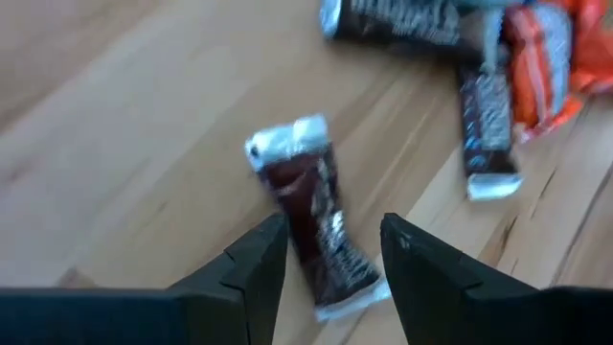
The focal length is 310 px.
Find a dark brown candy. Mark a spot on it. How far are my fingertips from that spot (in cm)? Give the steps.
Where the fingertips would meet: at (337, 229), depth ≈ 11.0 cm
Dark brown candy: at (308, 213), depth ≈ 11.5 cm
Ahead = object depth - fingertip depth = 11.5 - 11.0 = 0.5 cm
Right of the fingertips ≈ -1.0 cm
Down from the fingertips ≈ -0.5 cm
Straight-line distance = sqrt(ahead^2 + right^2 + down^2) = sqrt(0.5^2 + (-1.0)^2 + (-0.5)^2) = 1.2 cm
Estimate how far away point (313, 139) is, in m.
0.118
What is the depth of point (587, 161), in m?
0.178
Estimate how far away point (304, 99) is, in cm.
13.0
